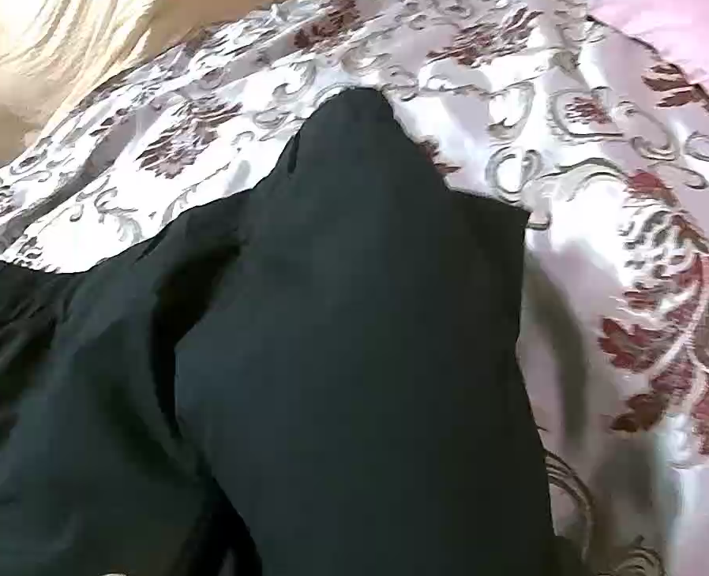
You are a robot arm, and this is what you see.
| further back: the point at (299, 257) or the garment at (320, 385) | the point at (299, 257) |
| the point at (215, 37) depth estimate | 107.9 cm |
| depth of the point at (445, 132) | 39.1 cm |
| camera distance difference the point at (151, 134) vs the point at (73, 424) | 47.5 cm |
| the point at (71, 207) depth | 52.7 cm |
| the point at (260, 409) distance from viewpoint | 11.3 cm |
